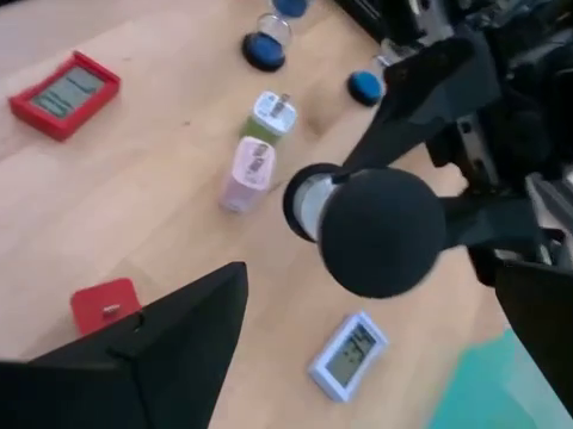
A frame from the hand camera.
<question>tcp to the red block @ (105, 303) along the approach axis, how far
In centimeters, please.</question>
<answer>6.7</answer>
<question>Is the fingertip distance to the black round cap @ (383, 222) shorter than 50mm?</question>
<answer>yes</answer>
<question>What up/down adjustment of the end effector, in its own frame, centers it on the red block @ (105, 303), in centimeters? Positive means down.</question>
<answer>5.3</answer>
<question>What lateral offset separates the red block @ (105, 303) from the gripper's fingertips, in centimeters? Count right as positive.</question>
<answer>-12.8</answer>
